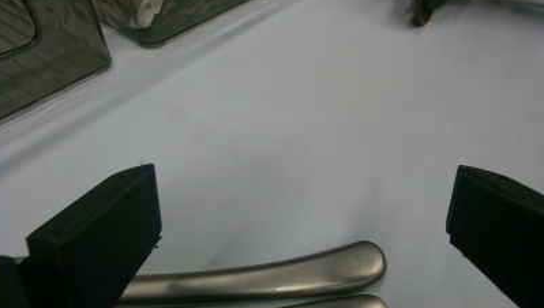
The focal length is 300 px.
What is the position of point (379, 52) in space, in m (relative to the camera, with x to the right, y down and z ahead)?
(0.089, -0.084, 0.243)

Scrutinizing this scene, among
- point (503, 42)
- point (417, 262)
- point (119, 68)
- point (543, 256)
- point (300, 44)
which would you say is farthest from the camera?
point (503, 42)

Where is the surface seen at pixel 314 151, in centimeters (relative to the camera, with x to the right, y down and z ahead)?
(2.4, -0.1, 16.6)

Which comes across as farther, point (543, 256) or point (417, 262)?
point (417, 262)

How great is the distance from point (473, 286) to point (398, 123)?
0.101 m

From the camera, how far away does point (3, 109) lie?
5.96 inches

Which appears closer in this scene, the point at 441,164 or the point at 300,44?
the point at 441,164

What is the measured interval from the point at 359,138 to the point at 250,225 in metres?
0.087

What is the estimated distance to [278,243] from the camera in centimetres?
13.0

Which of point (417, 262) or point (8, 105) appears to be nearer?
point (417, 262)

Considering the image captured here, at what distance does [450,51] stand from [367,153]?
16.5 cm

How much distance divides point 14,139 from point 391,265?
0.191m

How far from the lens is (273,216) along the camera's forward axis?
0.138 metres

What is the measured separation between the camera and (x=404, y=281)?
0.125m

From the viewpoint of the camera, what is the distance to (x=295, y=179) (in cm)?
15.3

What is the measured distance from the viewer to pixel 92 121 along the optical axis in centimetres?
16.2

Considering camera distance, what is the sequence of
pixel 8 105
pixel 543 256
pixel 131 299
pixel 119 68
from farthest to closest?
pixel 119 68 → pixel 8 105 → pixel 131 299 → pixel 543 256

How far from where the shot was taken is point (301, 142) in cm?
17.0

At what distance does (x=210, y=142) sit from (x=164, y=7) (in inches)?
4.15

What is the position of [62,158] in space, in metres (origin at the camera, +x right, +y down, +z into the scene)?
(-0.102, 0.002, 0.145)

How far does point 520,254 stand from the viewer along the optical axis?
0.207ft

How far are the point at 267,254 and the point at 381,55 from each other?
7.53 inches

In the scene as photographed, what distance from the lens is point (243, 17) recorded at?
9.97 inches
